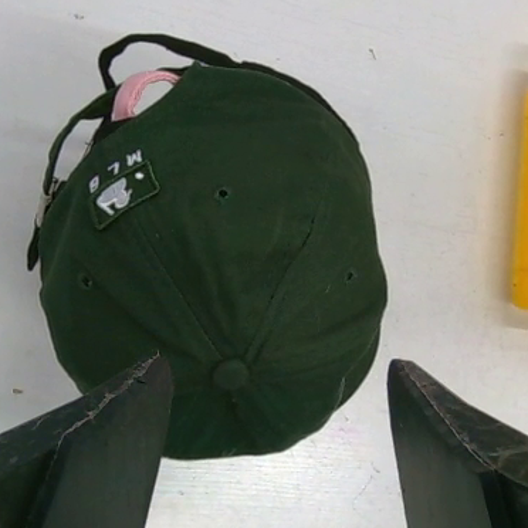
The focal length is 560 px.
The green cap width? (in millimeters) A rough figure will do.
167

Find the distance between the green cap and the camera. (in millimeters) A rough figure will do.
217

